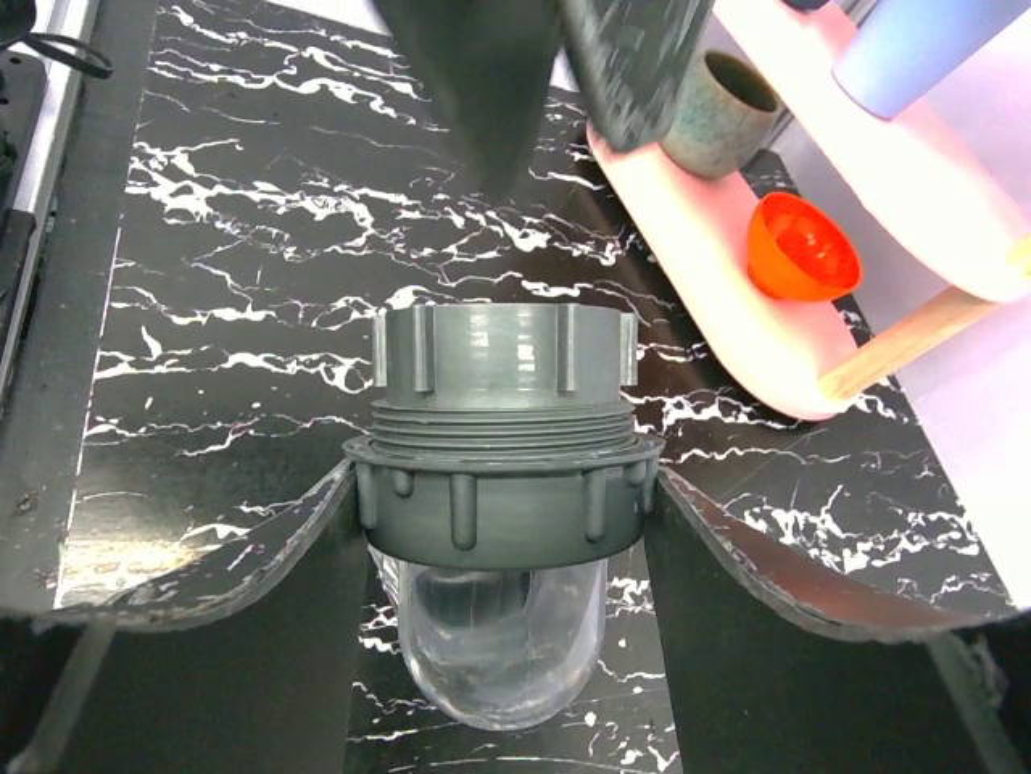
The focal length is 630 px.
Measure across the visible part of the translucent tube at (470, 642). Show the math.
Actual size: about 4.5 cm
Edges: (401, 641), (599, 646)
Size in the image = sqrt((599 - 401)^2 + (646 - 641)^2) = 198 px
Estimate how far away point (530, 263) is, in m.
0.514
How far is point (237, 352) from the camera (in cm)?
37.2
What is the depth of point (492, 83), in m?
0.181
